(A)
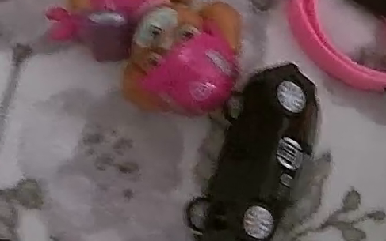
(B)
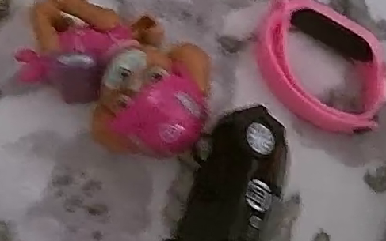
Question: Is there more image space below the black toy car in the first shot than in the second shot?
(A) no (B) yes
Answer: (B) yes

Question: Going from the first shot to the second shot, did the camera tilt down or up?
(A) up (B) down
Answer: (A) up

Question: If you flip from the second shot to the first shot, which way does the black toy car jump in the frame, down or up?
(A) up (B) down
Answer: (A) up

